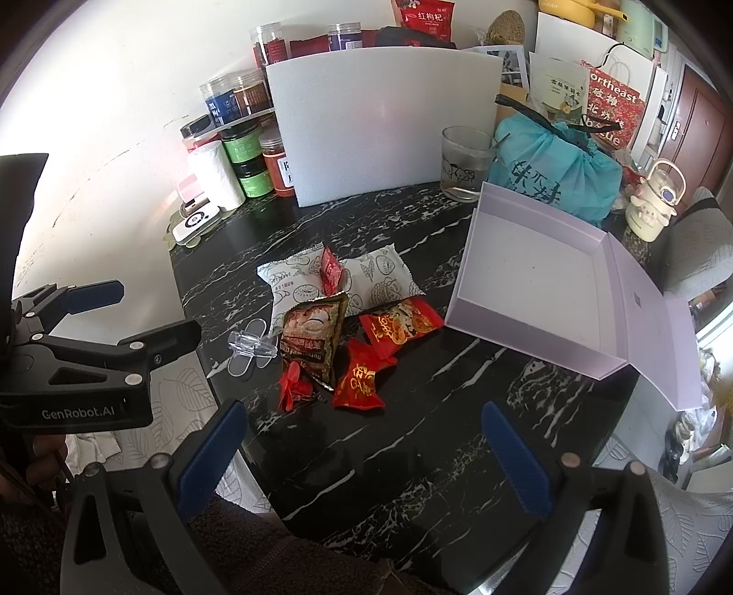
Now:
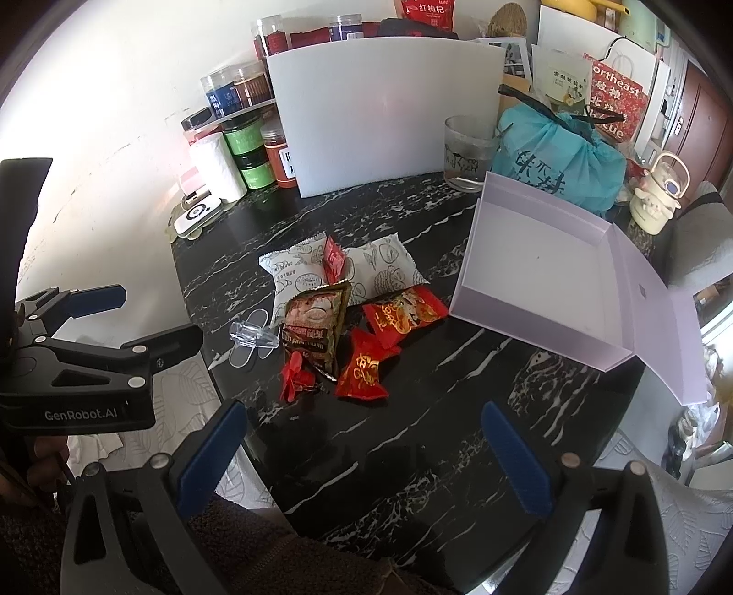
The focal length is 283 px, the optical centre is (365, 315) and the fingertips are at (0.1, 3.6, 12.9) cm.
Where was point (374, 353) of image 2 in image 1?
[370, 364]
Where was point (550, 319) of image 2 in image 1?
[544, 329]
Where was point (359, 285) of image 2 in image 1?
[356, 297]
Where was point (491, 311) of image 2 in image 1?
[486, 322]
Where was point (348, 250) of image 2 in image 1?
[345, 261]
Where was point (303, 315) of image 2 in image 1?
[301, 326]
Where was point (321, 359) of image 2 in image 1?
[318, 370]
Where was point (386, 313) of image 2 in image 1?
[383, 324]
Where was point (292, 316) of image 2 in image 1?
[290, 327]
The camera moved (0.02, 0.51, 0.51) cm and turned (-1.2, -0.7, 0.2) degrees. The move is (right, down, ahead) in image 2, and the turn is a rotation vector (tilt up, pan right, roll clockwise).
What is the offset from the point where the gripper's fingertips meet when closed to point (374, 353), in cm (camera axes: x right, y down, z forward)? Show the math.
In image 1: (370, 364)
Lens distortion: small
Corrected for the turn = (370, 364) rotated by (1.2, 0.7, -0.2) degrees = (374, 358)
Disparity in y = 358 - 353 = 5 px, too small to triangulate
Depth by eye: about 25.9 cm
Right of the camera = (x - centre x) * depth / focal length = (374 - 365) * 25.9 / 283 = 0.8 cm
Down from the camera = (y - centre y) * depth / focal length = (353 - 315) * 25.9 / 283 = 3.5 cm
Offset = (right, down, depth) - fingertips = (0.8, 3.5, 25.9) - (0.1, 3.6, 12.9) = (0.7, -0.1, 13.0) cm
If I closed now, would that point be between the fingertips? no
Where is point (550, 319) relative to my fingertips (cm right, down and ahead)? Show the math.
In image 1: (544, 329)
Lens distortion: too large to triangulate
Depth by eye: about 22.8 cm
Right of the camera: about 17.6 cm
Down from the camera: about 0.4 cm
Offset = (right, down, depth) - fingertips = (17.6, 0.4, 22.8) - (0.1, 3.6, 12.9) = (17.5, -3.2, 9.9) cm
If I closed now, would that point be between the fingertips? no
